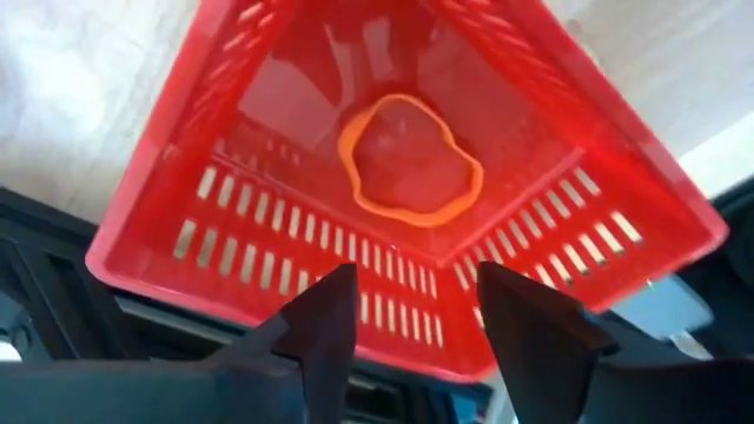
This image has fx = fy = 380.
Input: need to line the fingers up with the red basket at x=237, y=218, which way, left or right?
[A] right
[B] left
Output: [B] left
